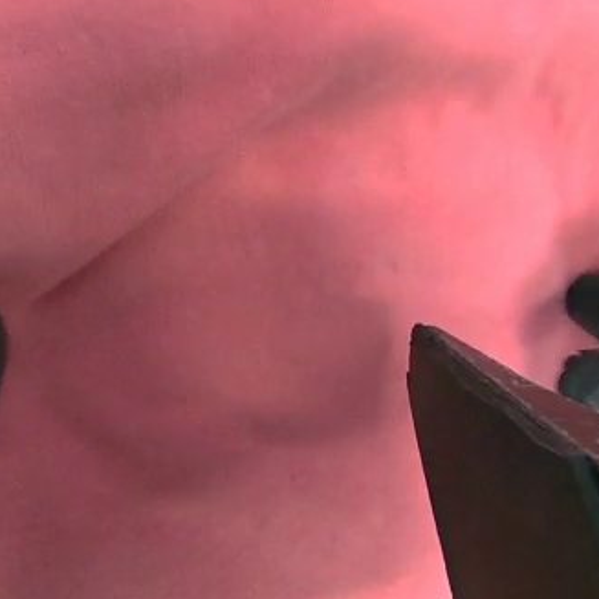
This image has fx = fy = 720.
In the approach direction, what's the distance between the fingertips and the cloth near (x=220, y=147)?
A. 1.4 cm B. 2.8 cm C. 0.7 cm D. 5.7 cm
B.
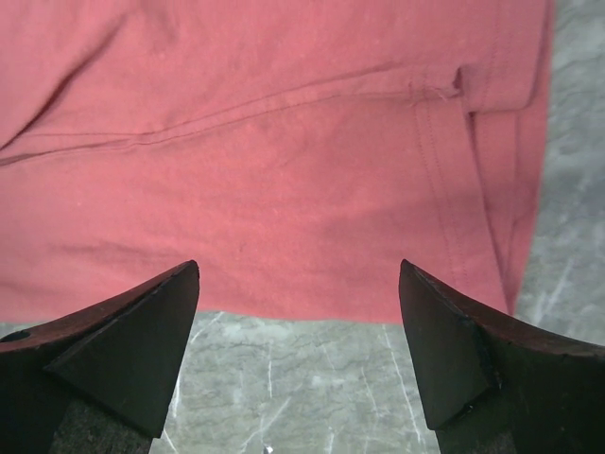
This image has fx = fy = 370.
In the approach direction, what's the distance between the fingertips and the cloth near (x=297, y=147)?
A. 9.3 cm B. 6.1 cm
A.
